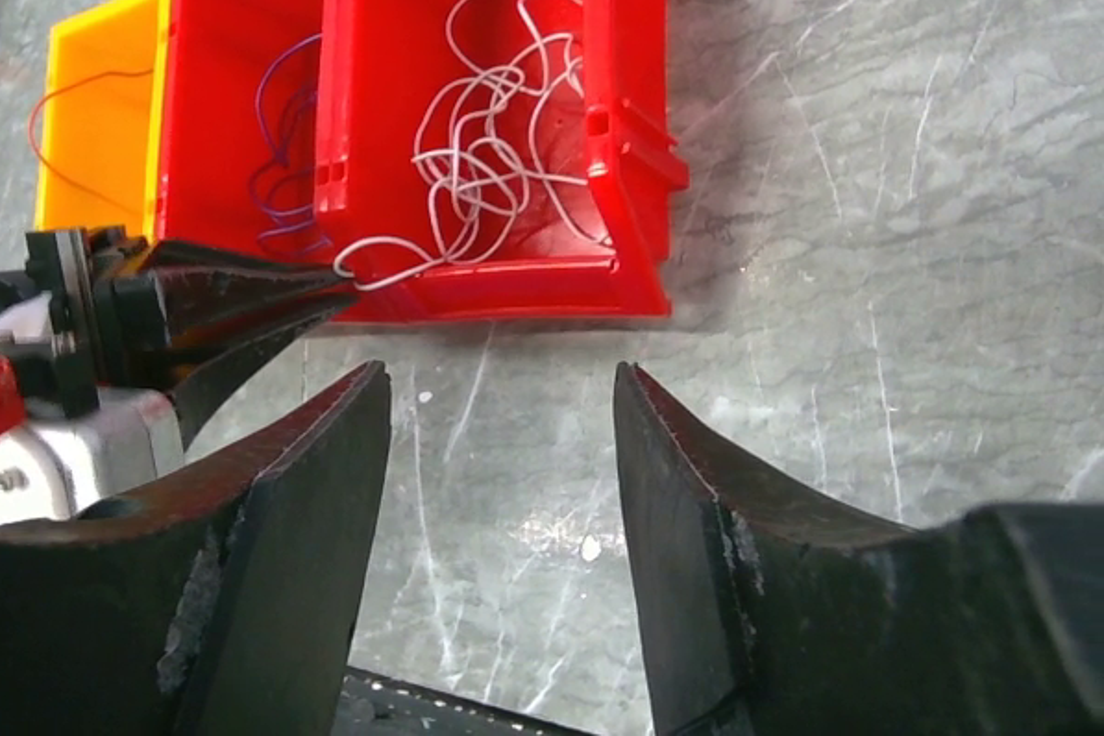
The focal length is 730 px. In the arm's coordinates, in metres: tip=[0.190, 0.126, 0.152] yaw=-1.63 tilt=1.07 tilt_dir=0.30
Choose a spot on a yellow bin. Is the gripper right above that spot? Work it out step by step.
Yellow bin: at (102, 124)
Going straight down, the gripper lands at: (731, 369)
Error right in the picture ≈ -0.366 m
Error up in the picture ≈ 0.144 m
Picture right, in the arm's axes = (cos(yaw), sin(yaw)) = (cos(-1.63), sin(-1.63)) = (-0.059, -0.998)
Picture up, in the arm's axes = (-sin(yaw), cos(yaw)) = (0.998, -0.059)
Move = error right · picture right + error up · picture up = -0.366 · (-0.059, -0.998) + 0.144 · (0.998, -0.059) = (0.165, 0.357) m
New position = tip + move = (0.190, 0.126) + (0.165, 0.357) = (0.355, 0.483) m
Distance to move = √(0.165² + 0.357²) = 0.393 m
Lined up (within 0.02 m)? 0.393 ≥ 0.02, so no
